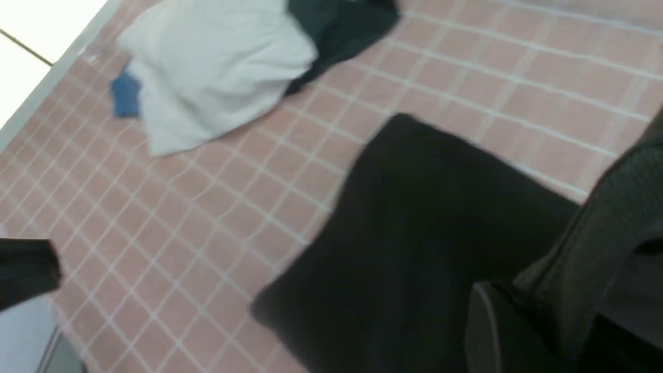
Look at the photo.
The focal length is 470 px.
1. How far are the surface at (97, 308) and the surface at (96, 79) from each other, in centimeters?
37.7 centimeters
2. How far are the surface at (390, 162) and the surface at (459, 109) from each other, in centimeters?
8.3 centimeters
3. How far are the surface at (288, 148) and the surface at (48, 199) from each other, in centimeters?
37.8 centimeters
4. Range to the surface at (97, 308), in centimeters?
53.5 centimeters
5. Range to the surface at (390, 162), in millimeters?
445 millimeters
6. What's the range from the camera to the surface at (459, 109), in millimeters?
448 millimeters
